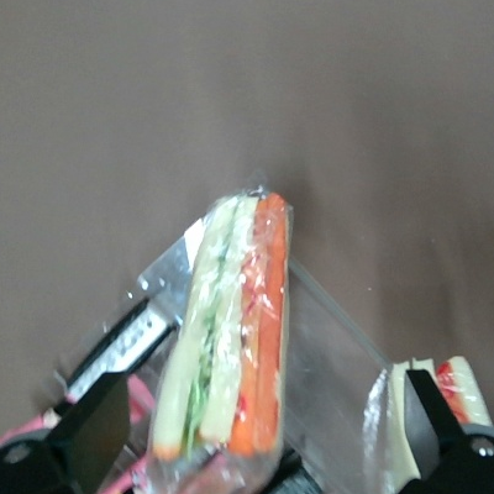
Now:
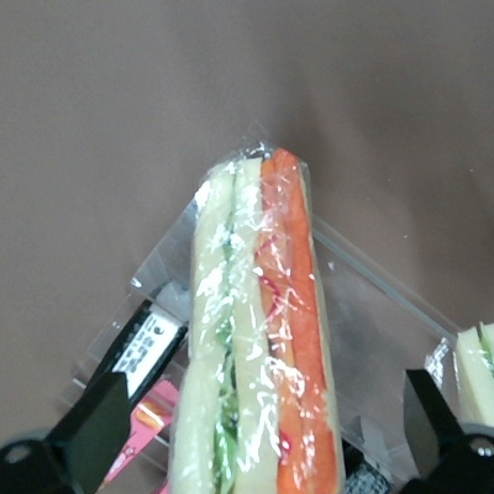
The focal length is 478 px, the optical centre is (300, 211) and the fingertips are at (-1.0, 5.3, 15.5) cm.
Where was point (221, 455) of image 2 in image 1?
[194, 400]
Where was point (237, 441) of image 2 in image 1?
[208, 393]
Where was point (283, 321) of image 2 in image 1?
[255, 317]
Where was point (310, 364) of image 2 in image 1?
[270, 352]
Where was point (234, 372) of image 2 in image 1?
[212, 346]
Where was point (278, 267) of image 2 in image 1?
[258, 277]
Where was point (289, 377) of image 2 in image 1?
[253, 357]
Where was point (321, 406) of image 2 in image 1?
[273, 382]
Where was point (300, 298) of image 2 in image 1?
[270, 303]
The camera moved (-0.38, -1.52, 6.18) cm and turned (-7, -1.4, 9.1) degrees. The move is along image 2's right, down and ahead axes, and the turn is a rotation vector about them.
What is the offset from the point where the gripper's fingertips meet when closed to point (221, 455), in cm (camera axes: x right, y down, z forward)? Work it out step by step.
In image 1: (194, 400)
Lens distortion: small
Without the rotation = (194, 400) rotated by (7, 1.4, -9.1) degrees = (235, 347)
Disparity in y = 347 - 455 = -108 px
Pixels from centre = 347 - 211 = 136 px
Depth = (focal length * move down - pixels from centre * move ahead) / disparity = (478 * (-1.52) - 136 * 6.18) / (-108) = (-726.56 - 840.48) / (-108) = -1567.04 / (-108) = 14.5 cm
Right of the camera = (x - centre x) * depth / focal length = (221 - 300) * 14.5 / 478 = -2.4 cm
Down from the camera = (y - centre y) * depth / focal length = (455 - 211) * 14.5 / 478 = 7.4 cm
Offset = (right, down, depth) - fingertips = (-2.4, 7.4, 14.5) - (-1.0, 5.3, 15.5) = (-1.4, 2.1, -1.0) cm
Between the fingers? no
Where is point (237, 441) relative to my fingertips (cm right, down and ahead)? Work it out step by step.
In image 1: (208, 393)
Lens distortion: small
Without the rotation = (208, 393) rotated by (7, 1.4, -9.1) degrees = (247, 339)
Disparity in y = 339 - 441 = -102 px
Pixels from centre = 339 - 211 = 128 px
Depth = (focal length * move down - pixels from centre * move ahead) / disparity = (478 * (-1.52) - 128 * 6.18) / (-102) = (-726.56 - 791.04) / (-102) = -1517.6 / (-102) = 14.9 cm
Right of the camera = (x - centre x) * depth / focal length = (237 - 300) * 14.9 / 478 = -2.0 cm
Down from the camera = (y - centre y) * depth / focal length = (441 - 211) * 14.9 / 478 = 7.2 cm
Offset = (right, down, depth) - fingertips = (-2.0, 7.2, 14.9) - (-1.0, 5.3, 15.5) = (-1.0, 1.9, -0.6) cm
Between the fingers? maybe
